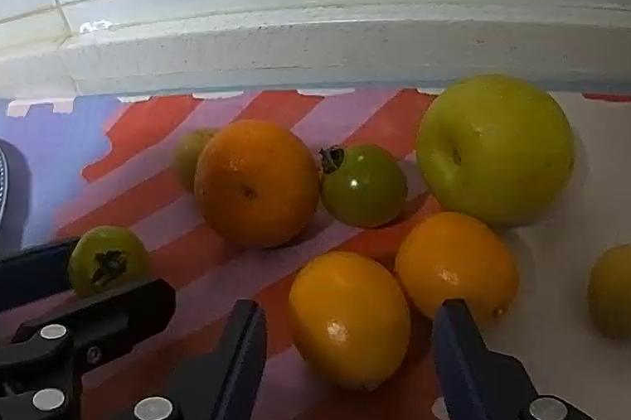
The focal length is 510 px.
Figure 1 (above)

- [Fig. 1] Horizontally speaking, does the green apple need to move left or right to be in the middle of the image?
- Left
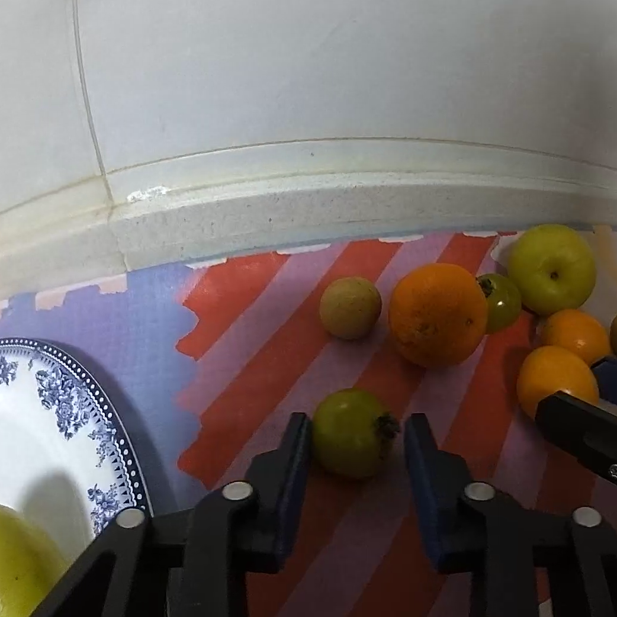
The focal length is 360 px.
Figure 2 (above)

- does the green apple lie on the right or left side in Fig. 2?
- Right
